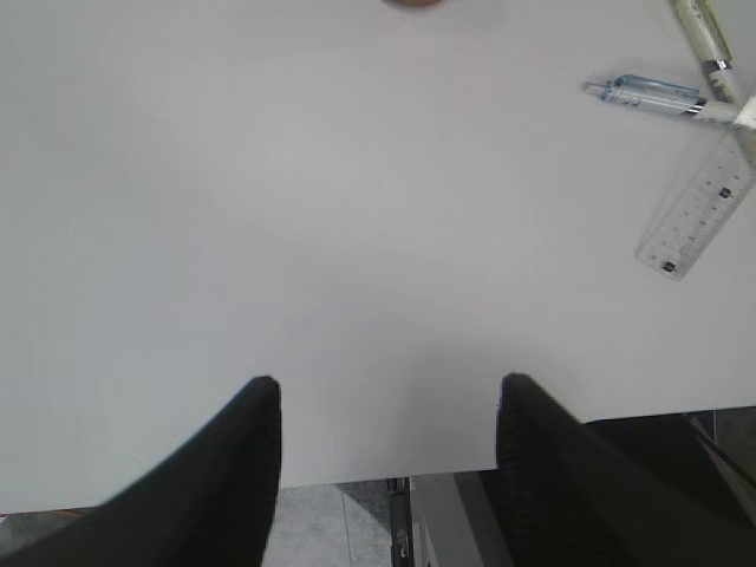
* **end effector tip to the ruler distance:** 28.3 cm
